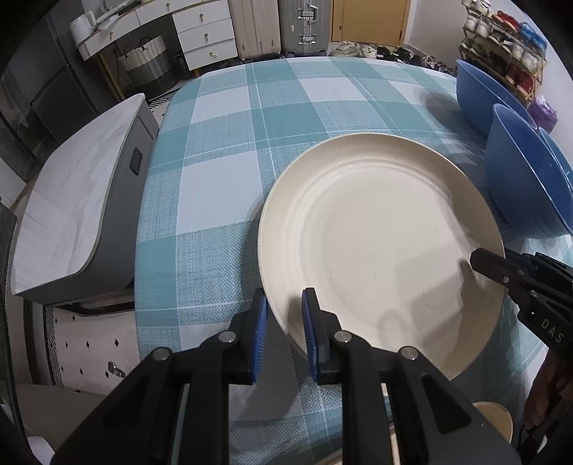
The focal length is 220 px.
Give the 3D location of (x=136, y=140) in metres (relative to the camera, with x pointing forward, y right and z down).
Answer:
(0.441, -0.389, -0.257)

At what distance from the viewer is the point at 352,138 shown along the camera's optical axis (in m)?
0.163

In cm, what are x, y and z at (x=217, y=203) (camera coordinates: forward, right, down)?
(17.5, -5.6, -2.8)

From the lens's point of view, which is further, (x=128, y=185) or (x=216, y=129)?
(x=128, y=185)

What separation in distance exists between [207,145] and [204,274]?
13.7cm

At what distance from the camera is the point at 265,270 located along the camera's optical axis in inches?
4.78

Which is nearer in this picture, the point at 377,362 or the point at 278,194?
the point at 377,362

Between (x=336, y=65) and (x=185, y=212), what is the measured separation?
337 millimetres

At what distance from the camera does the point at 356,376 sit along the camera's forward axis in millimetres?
53

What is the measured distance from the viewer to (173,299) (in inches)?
5.66

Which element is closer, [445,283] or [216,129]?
[445,283]

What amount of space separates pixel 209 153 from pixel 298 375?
0.208 m

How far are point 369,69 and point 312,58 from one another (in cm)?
10.3

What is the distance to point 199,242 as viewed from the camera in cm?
16.2

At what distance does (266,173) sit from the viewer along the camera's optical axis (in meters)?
0.185

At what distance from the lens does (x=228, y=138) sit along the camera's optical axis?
0.682 ft

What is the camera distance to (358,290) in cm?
13.7
